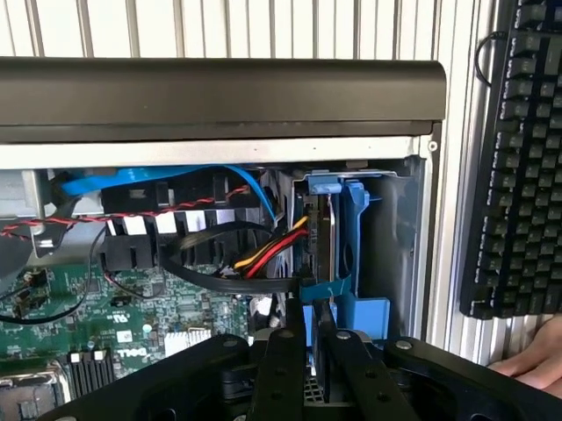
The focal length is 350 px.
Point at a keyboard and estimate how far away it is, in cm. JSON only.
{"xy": [518, 159], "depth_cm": 32.4}
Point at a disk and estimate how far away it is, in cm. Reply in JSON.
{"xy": [320, 235], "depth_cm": 19.1}
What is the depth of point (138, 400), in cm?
7.6
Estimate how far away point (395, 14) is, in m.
0.321
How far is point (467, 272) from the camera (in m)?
0.373
